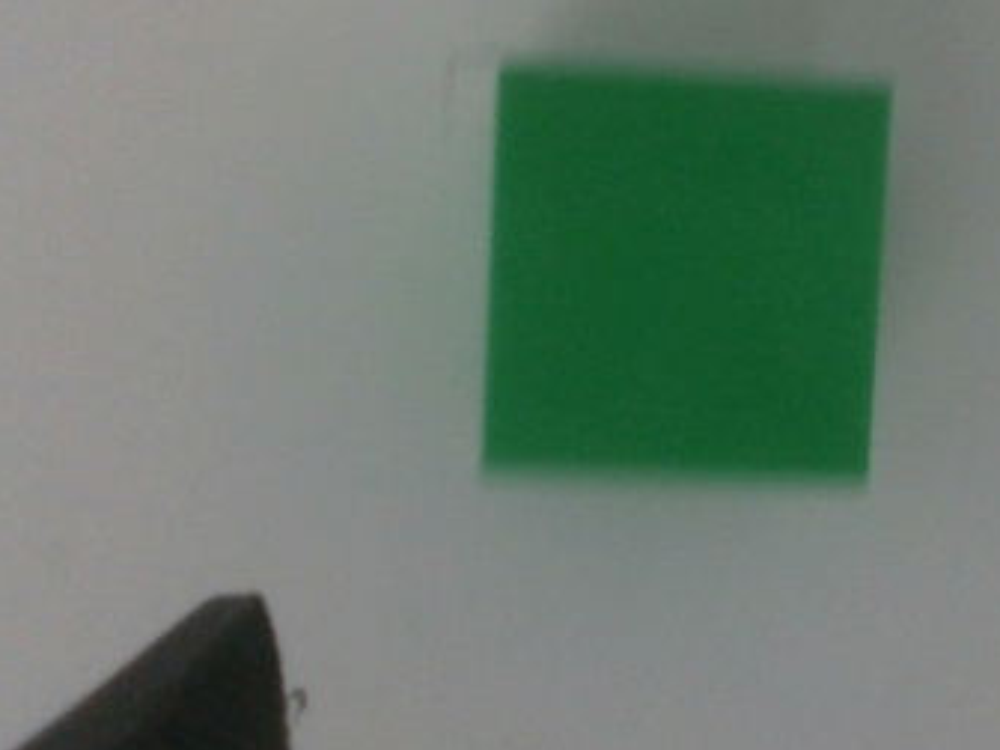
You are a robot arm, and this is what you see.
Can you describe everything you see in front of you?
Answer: I see a green, square-looking block on a plain, pale grey surface. A dark, pointed shape, probably part of my gripper, comes in at the lower left corner. The picture is a little blurry and there is a small dark mark near the dark shape.
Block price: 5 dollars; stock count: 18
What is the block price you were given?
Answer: 5 dollars.
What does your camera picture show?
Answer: It shows a green square-looking block on a pale grey surface, with a dark pointed shape at the lower left edge.
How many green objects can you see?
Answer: One.
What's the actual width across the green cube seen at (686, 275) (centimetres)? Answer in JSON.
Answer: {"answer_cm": 4.7}
